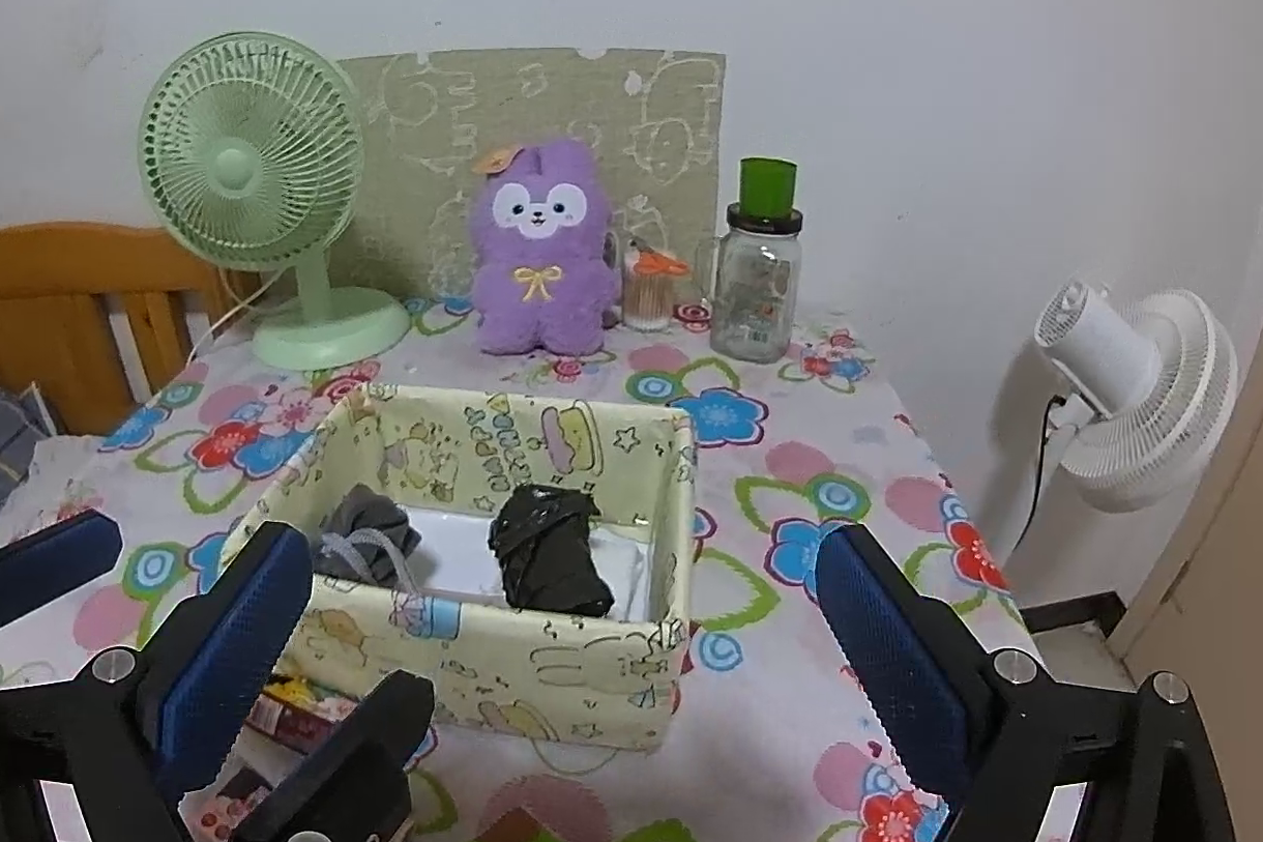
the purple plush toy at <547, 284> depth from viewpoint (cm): 58.4
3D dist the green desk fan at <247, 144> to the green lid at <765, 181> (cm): 43.5
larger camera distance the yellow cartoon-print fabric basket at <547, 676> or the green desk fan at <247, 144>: green desk fan
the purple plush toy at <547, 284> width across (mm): 123
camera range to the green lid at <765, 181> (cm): 52.5
